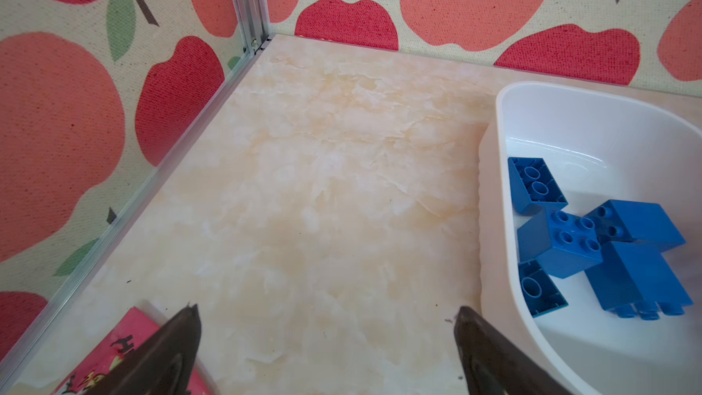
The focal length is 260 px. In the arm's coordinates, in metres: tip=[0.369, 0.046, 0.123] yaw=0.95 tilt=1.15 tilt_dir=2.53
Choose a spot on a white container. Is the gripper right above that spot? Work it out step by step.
White container: at (617, 148)
Where the gripper would land: (328, 357)
Offset right in the image ≈ 0.289 m
Offset up in the image ≈ 0.155 m
Image right, in the arm's axes = (cos(yaw), sin(yaw)) = (cos(0.95), sin(0.95)) = (0.582, 0.813)
Image up, in the arm's axes = (-sin(yaw), cos(yaw)) = (-0.813, 0.582)
Move = offset right · image right + offset up · image up = 0.289 · (0.582, 0.813) + 0.155 · (-0.813, 0.582) = (0.042, 0.325) m
New position = tip + move = (0.369, 0.046) + (0.042, 0.325) = (0.411, 0.371) m
Distance to move = √(0.042² + 0.325²) = 0.328 m
Lined up (within 0.02 m)? 0.328 ≥ 0.02, so no
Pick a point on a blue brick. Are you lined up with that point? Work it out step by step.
Blue brick: at (557, 241)
Where the gripper would land: (328, 357)
Offset right in the image ≈ 0.165 m
Offset up in the image ≈ 0.059 m
Image right, in the arm's axes = (cos(yaw), sin(yaw)) = (cos(0.95), sin(0.95)) = (0.582, 0.813)
Image up, in the arm's axes = (-sin(yaw), cos(yaw)) = (-0.813, 0.582)
Move = offset right · image right + offset up · image up = 0.165 · (0.582, 0.813) + 0.059 · (-0.813, 0.582) = (0.048, 0.168) m
New position = tip + move = (0.369, 0.046) + (0.048, 0.168) = (0.417, 0.214) m
Distance to move = √(0.048² + 0.168²) = 0.175 m
Lined up (within 0.02 m)? 0.175 ≥ 0.02, so no
